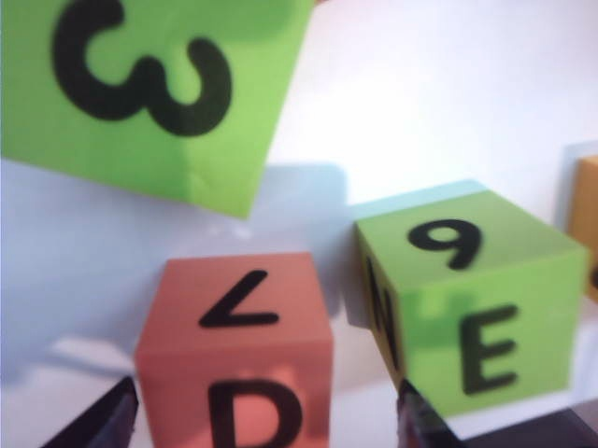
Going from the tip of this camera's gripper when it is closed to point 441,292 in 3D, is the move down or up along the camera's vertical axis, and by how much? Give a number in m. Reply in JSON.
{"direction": "up", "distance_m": 0.020}

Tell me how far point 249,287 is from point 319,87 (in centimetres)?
6.6

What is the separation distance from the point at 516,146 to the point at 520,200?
0.072ft

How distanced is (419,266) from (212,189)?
0.206 feet

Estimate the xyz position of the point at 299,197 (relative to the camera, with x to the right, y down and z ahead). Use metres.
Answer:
(-0.003, -0.010, 0.147)

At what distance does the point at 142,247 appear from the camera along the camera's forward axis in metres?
0.147

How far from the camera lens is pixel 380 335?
15.0 centimetres

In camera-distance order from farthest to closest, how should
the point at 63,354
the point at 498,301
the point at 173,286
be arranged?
the point at 63,354 → the point at 173,286 → the point at 498,301

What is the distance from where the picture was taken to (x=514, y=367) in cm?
12.5

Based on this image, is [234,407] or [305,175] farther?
[305,175]

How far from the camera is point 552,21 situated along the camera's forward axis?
0.132 m

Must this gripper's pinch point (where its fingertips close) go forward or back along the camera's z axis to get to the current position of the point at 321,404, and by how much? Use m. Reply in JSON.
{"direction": "forward", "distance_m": 0.025}

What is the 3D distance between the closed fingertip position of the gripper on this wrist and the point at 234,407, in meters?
0.027

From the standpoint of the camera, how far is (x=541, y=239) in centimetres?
11.9

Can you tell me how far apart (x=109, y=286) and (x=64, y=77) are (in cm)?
9.4

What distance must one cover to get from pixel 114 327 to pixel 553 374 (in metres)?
0.150

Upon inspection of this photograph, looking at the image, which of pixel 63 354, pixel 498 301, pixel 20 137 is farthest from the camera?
pixel 63 354

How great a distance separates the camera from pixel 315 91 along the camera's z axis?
0.132 metres

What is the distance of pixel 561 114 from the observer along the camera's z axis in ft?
0.481

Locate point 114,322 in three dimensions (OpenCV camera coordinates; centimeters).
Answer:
(-7.1, 3.6, 15.8)

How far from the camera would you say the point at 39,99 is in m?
0.077

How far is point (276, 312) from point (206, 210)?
1.77 inches

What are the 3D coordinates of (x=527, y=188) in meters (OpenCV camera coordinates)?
(0.081, -0.014, 0.157)

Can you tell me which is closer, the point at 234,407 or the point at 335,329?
the point at 234,407

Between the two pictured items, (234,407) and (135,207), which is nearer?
(234,407)

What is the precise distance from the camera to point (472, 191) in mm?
155

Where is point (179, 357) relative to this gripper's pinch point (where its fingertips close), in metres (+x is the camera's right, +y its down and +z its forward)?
(-0.023, -0.004, 0.014)
